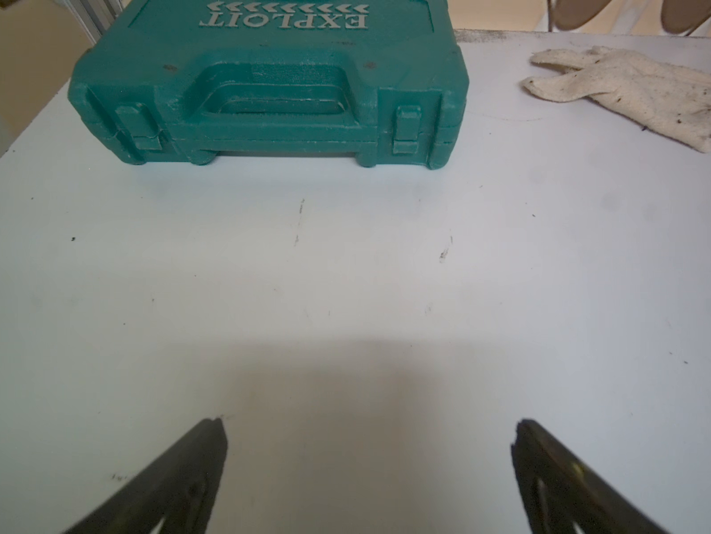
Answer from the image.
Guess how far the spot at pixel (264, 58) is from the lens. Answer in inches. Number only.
8.0
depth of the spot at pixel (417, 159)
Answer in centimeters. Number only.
22.1
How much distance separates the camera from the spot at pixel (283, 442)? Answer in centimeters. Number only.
14.8
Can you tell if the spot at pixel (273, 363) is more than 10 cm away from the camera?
Yep
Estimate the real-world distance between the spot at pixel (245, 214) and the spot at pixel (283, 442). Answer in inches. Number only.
5.5
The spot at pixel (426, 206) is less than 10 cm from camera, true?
Nope
